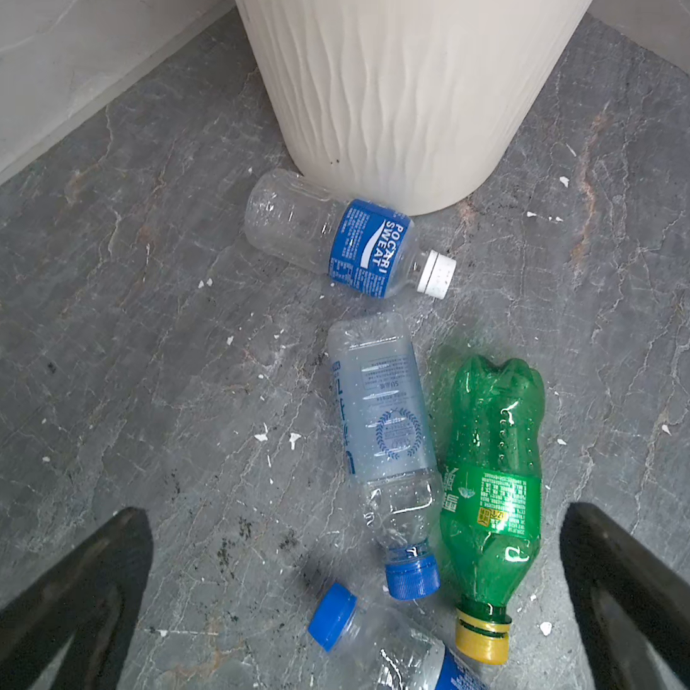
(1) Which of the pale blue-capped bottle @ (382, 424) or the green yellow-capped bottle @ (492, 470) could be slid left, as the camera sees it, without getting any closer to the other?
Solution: The pale blue-capped bottle.
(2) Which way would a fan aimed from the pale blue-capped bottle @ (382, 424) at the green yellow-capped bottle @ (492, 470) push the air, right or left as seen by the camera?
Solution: Right.
